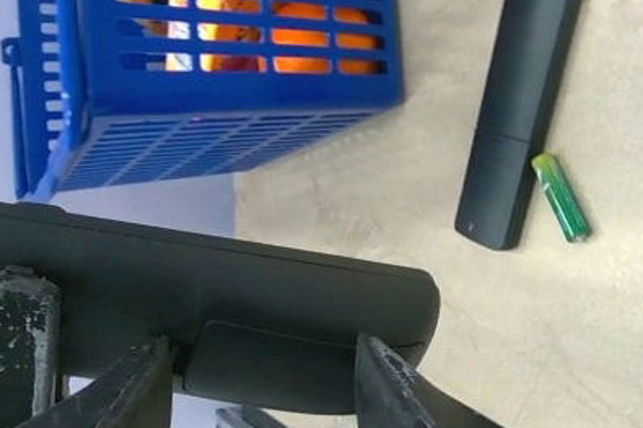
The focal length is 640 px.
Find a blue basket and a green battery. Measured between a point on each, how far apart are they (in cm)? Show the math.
Blue basket: pixel (104, 114), depth ≈ 29.5 cm
Green battery: pixel (554, 183), depth ≈ 28.9 cm
Difference across the image ≈ 20.8 cm
Depth difference = 29.5 - 28.9 = 0.6 cm
Total distance = √(difference across the image² + depth difference²) = √(20.8² + 0.6²) = 20.8 cm
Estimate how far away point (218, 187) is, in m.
0.656
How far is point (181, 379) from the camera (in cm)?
15.4
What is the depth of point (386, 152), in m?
0.414
